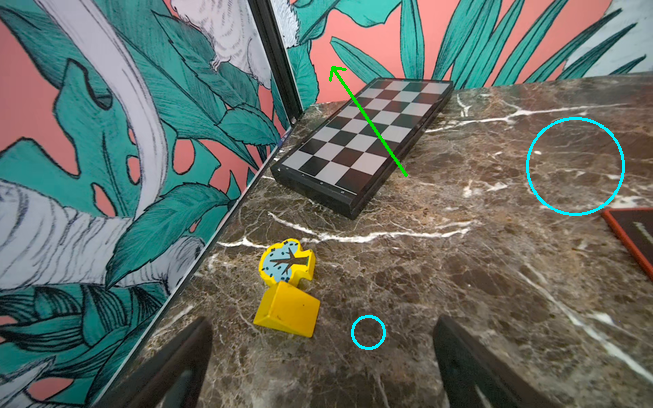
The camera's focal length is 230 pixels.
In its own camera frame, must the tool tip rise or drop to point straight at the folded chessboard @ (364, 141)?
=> Up.
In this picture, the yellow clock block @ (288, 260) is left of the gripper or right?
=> Left.
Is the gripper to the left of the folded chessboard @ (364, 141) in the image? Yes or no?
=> Yes.
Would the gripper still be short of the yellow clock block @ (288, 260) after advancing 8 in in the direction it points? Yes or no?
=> No.
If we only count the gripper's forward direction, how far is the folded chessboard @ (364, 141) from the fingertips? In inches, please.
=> 9.6 in.
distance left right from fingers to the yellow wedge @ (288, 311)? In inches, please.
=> 1.1 in left.
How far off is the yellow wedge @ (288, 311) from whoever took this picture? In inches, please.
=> 7.3 in.
